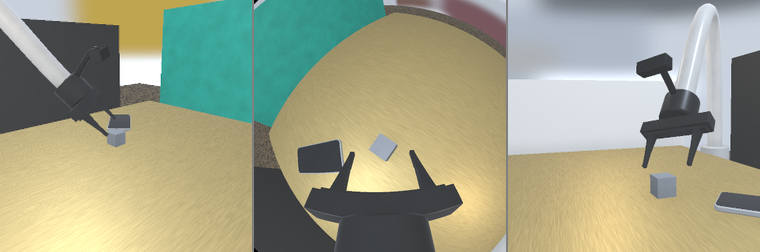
From the camera, how far is the phone at (321,157) (inches)?
about 8.5 inches
At what distance from the camera does the surface at (307,35) appear (inches)?
about 11.2 inches
distance from camera to the block at (383,147) (inches)?
about 6.8 inches
From the camera, how far is the surface at (411,102) (inches)?
about 8.8 inches
At what distance from the camera does the surface at (297,145) appear (inches)?
about 9.8 inches
the depth at the surface at (277,89) (inches)?
about 12.6 inches
Would the surface at (463,84) be more than 7 inches from the camera in this shot? (Y/N)
Y
